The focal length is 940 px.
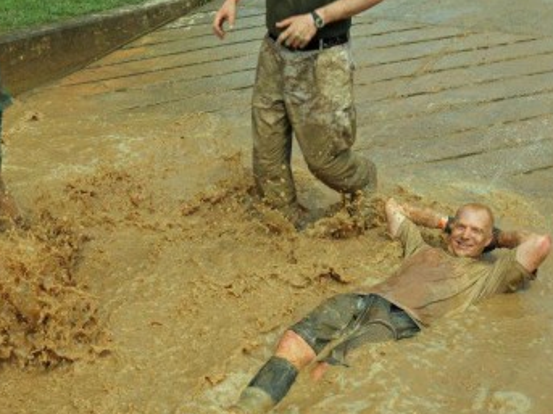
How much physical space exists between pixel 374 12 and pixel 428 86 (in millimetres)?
2205

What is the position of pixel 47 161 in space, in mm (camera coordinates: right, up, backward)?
(-1577, 311, -6426)

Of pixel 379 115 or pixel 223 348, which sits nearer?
pixel 223 348

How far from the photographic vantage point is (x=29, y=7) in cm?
847

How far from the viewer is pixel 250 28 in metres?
9.15

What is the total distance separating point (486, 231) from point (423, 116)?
7.31ft

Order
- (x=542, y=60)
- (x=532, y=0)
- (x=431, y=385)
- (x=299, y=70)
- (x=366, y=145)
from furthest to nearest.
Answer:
(x=532, y=0) → (x=542, y=60) → (x=366, y=145) → (x=299, y=70) → (x=431, y=385)

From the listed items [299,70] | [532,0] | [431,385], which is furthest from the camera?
[532,0]

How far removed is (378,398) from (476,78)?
4.20 meters

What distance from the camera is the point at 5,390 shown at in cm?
403

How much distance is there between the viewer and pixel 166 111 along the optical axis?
23.7 feet

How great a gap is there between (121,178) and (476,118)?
8.51 feet

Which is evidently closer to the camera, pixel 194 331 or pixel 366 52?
pixel 194 331

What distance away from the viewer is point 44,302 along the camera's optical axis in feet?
14.3

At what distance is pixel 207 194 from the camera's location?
18.9 ft

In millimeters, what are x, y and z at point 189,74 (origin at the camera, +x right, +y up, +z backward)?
(-740, 1122, -7972)

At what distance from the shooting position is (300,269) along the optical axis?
193 inches

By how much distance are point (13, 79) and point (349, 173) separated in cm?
372

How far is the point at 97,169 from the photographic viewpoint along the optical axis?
6247 millimetres

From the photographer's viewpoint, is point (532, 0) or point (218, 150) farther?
point (532, 0)

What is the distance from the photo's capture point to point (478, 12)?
9.17 meters

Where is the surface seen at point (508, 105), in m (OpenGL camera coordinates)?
(1.71, 0.75, -6.99)

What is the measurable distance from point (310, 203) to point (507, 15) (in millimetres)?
4238
